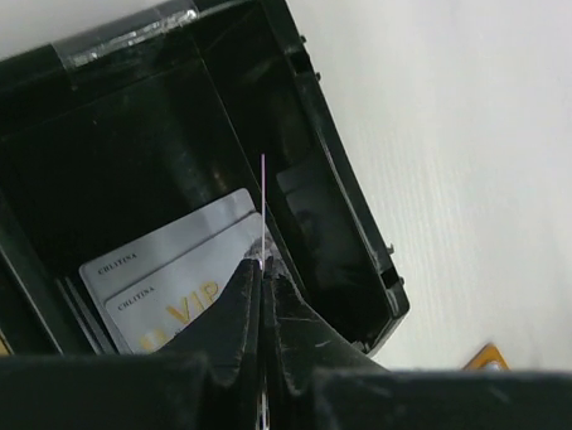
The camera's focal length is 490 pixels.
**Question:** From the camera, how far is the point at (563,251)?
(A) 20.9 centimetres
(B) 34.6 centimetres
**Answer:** B

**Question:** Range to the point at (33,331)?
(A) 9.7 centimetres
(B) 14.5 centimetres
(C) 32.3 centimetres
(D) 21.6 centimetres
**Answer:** B

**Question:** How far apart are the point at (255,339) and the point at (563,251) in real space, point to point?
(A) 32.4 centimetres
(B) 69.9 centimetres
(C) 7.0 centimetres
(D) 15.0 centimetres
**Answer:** A

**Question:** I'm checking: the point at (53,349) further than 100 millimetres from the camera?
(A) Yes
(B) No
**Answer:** A

